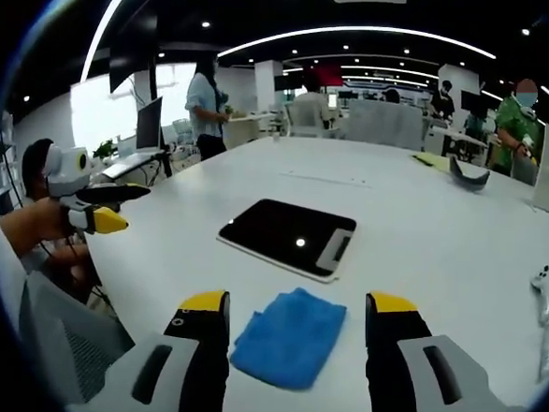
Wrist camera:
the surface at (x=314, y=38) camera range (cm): 362.4
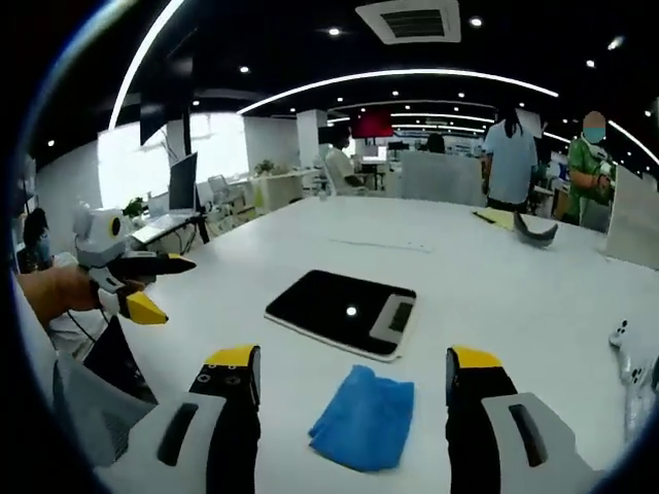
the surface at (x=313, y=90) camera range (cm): 412.4
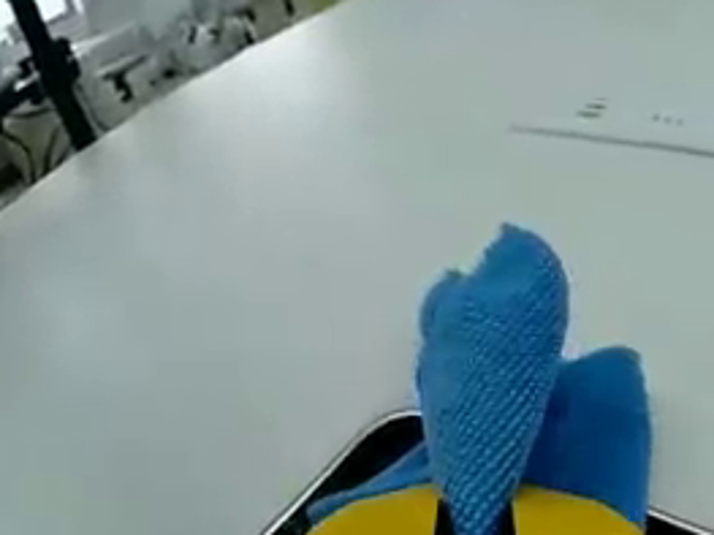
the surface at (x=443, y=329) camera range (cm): 12.0
